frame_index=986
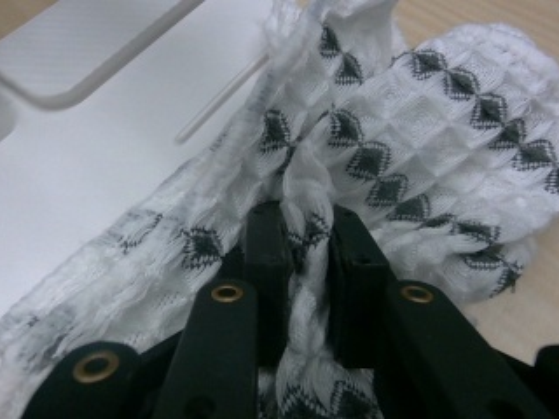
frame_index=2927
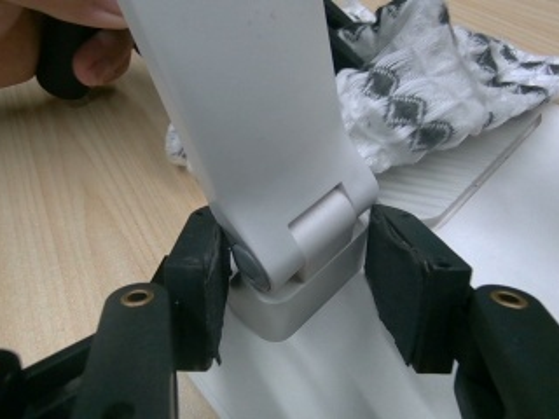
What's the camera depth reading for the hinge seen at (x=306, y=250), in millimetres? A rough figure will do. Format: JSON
{"answer_mm": 86}
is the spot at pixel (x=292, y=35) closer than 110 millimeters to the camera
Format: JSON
{"answer": true}
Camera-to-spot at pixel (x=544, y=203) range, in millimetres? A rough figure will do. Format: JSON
{"answer_mm": 127}
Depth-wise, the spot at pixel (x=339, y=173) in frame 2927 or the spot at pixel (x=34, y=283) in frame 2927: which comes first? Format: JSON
{"answer": "spot at pixel (x=339, y=173) in frame 2927"}
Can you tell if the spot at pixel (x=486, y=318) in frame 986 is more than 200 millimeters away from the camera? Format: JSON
{"answer": false}
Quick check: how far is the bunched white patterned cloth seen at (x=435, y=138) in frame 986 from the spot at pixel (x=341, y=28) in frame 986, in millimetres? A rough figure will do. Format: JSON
{"answer_mm": 40}
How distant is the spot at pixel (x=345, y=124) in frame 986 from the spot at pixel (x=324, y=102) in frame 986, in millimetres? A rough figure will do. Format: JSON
{"answer_mm": 8}
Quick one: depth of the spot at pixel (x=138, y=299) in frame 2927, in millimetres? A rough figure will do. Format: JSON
{"answer_mm": 66}
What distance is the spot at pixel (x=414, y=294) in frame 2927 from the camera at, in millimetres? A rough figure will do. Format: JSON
{"answer_mm": 72}
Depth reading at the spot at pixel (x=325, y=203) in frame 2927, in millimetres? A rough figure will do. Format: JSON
{"answer_mm": 90}
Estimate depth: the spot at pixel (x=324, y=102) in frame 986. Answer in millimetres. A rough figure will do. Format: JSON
{"answer_mm": 100}
